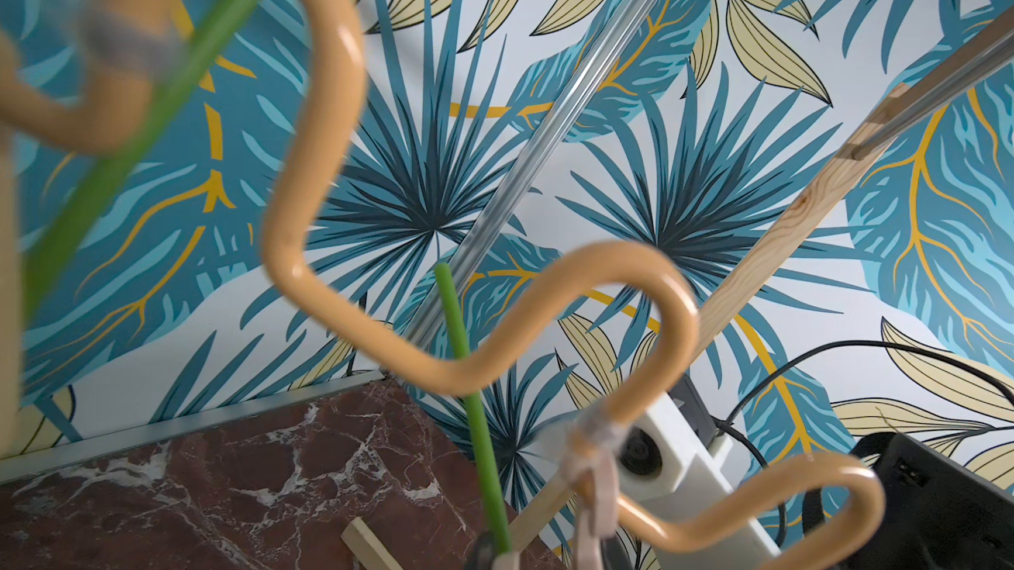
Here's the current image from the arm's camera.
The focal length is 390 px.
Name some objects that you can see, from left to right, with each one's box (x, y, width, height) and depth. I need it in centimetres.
- wooden stick: [510, 472, 64, 80]; 35.9 cm
- wooden stick: [695, 85, 211, 272]; 28.9 cm

